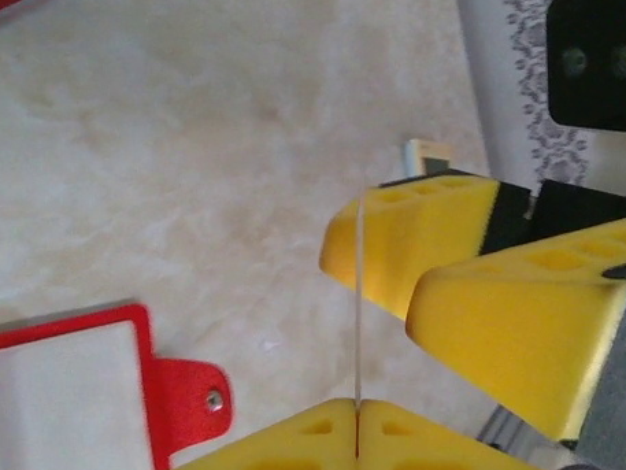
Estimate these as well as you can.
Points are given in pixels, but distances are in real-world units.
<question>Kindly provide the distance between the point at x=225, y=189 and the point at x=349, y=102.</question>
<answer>0.163 meters</answer>
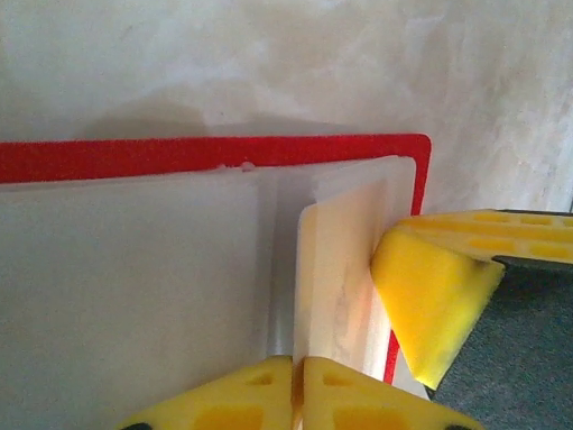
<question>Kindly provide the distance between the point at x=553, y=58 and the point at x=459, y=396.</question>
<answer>0.201 meters</answer>
